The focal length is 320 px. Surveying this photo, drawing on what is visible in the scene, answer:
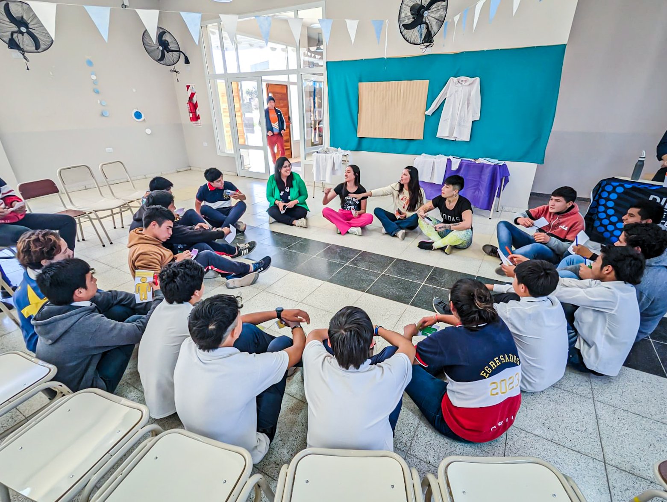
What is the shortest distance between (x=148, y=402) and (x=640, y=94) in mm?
6895

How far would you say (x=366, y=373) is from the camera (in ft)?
3.67

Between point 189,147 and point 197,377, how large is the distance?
26.1ft

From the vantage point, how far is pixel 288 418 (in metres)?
1.67

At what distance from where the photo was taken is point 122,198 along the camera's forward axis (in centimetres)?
421

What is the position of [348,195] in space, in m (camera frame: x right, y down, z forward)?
(0.19, -0.71, 4.08)

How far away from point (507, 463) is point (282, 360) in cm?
85

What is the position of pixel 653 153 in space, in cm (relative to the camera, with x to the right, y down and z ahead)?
(482, -147, 474)

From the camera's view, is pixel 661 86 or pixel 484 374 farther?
pixel 661 86

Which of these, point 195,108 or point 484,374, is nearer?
point 484,374

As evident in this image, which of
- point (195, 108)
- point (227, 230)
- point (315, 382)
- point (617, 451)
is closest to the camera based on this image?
point (315, 382)

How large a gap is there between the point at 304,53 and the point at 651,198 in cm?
570

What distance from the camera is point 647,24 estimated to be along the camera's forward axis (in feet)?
14.2

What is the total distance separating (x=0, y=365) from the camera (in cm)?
140

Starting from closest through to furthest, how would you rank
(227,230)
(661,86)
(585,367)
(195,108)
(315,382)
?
(315,382) < (585,367) < (227,230) < (661,86) < (195,108)

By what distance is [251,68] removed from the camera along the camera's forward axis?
21.8 feet

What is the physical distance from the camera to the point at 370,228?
4309 millimetres

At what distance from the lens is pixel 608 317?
1.71 metres

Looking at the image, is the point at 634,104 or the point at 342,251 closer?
the point at 342,251

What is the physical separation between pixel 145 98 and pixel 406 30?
5.79 meters

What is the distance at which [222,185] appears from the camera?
155 inches

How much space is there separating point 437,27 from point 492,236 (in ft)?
8.67

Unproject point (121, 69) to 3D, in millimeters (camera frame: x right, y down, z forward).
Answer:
(-4257, -3655, 6344)
